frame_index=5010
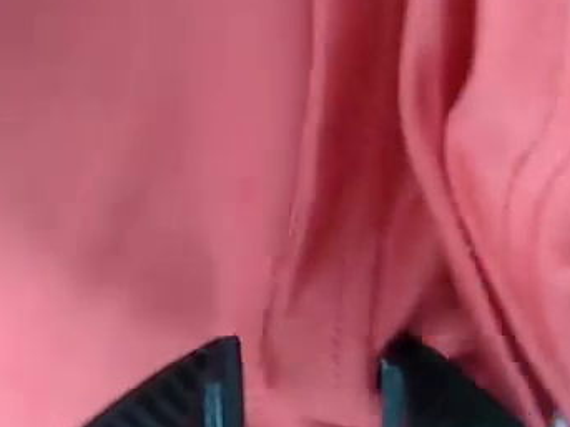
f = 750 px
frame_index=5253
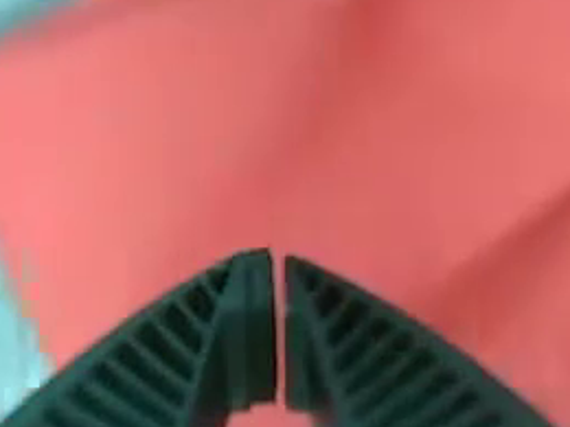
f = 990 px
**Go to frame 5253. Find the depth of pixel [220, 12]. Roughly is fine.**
Approx. 23 cm

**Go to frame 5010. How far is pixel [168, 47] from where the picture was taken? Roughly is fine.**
Approx. 11 cm

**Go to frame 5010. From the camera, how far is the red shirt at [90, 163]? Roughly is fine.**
Approx. 12 cm

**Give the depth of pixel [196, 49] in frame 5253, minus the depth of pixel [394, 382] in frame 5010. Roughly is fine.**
11 cm

